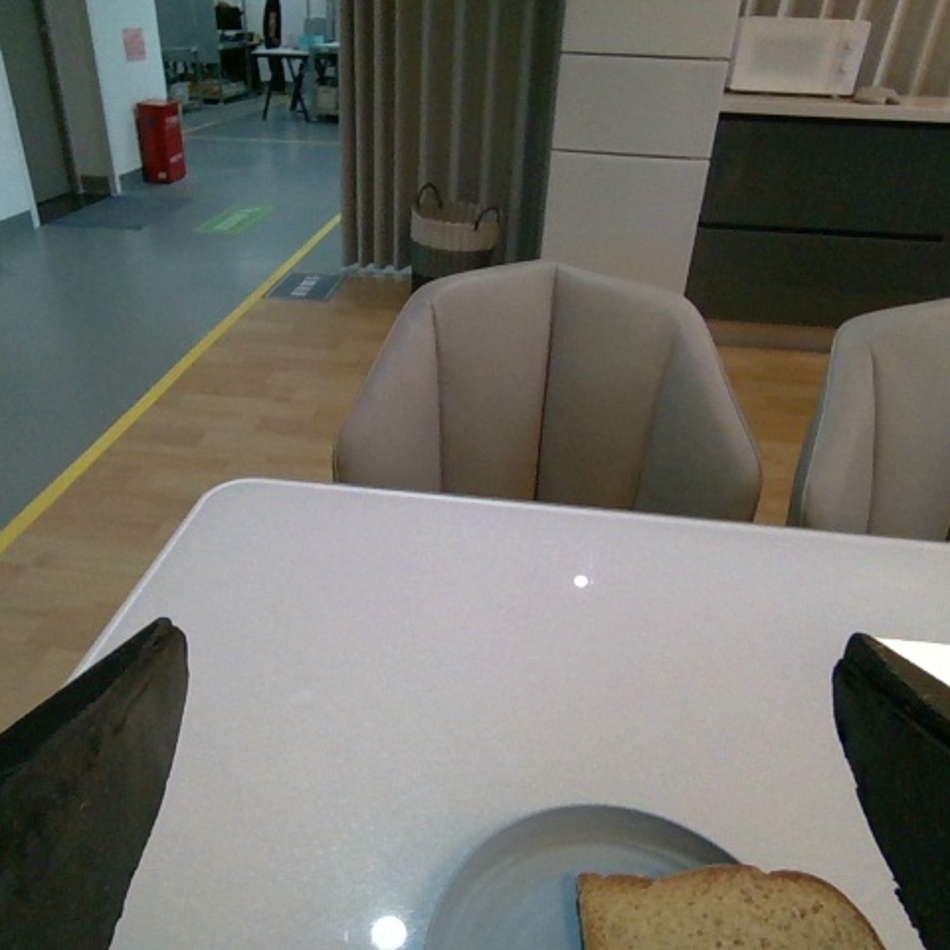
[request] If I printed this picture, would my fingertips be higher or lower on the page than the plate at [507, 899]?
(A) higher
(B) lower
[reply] A
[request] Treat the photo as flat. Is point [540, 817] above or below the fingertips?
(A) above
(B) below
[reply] B
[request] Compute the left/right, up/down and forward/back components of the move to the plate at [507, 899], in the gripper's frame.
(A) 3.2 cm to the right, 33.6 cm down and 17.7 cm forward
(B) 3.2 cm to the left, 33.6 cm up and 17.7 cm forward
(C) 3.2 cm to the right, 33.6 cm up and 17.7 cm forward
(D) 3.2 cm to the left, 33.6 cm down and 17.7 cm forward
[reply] A
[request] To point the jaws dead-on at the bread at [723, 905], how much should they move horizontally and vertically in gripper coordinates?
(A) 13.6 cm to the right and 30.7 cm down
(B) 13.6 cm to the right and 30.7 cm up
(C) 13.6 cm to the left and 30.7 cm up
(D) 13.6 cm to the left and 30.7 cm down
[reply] A
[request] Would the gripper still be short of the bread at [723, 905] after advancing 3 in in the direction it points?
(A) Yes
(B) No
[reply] A
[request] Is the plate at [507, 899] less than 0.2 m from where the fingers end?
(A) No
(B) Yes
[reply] A
